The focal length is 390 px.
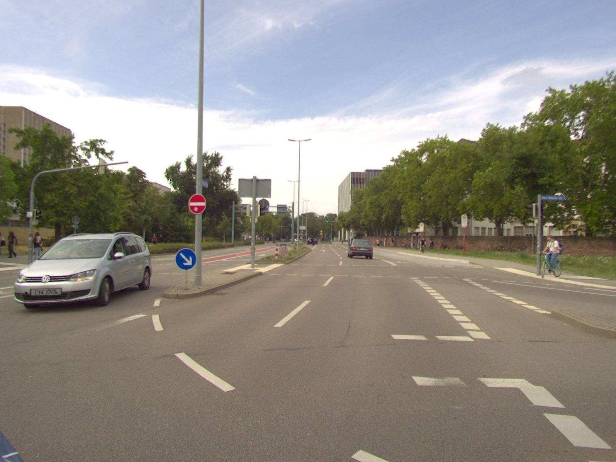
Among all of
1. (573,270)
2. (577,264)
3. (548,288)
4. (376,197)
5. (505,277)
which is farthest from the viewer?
(376,197)

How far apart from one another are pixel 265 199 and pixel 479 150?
4260 cm

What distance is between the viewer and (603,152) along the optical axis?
4343cm

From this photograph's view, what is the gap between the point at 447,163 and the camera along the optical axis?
2208 inches

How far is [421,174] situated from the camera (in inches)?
2497

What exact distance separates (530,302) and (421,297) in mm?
2424

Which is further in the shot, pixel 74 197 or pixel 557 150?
pixel 74 197

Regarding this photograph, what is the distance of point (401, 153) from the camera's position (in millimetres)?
73204

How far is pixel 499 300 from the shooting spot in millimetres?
9479

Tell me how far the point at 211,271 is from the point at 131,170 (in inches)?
1768

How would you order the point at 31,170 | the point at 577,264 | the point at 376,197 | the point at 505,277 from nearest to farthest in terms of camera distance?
the point at 505,277
the point at 577,264
the point at 31,170
the point at 376,197

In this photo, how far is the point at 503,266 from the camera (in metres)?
21.2

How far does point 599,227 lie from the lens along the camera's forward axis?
41959 mm

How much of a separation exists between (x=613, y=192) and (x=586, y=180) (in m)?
4.46

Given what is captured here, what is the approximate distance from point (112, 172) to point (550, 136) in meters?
41.1

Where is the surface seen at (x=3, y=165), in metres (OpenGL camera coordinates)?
(-18.80, 3.89, -22.63)

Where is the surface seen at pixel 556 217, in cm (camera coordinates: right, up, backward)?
(2901, 153, -4707)

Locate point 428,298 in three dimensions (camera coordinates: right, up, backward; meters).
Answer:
(2.96, -1.61, -9.71)

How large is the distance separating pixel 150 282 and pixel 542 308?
10472 mm

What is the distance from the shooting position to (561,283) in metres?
15.0

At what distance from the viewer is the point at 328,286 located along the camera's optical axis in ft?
39.5

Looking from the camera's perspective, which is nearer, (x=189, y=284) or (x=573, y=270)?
(x=189, y=284)

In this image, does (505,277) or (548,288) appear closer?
(548,288)
